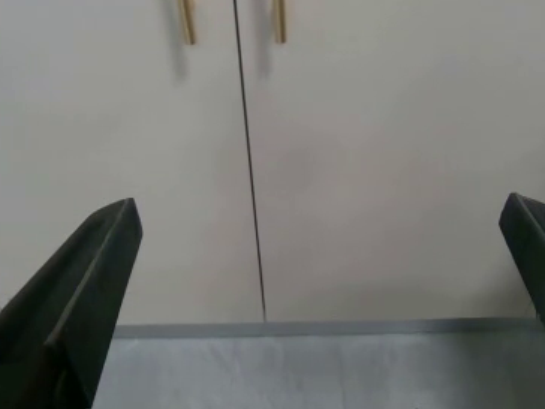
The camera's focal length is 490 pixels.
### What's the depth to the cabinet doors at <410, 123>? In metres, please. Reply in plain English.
Seen from the camera, the cabinet doors at <410, 123> lie at a depth of 0.511m.

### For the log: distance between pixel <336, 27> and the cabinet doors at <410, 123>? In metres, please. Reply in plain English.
Between pixel <336, 27> and the cabinet doors at <410, 123>, the distance is 0.131m.

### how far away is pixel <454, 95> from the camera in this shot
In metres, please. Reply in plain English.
The distance from the camera to pixel <454, 95> comes out to 0.492m.

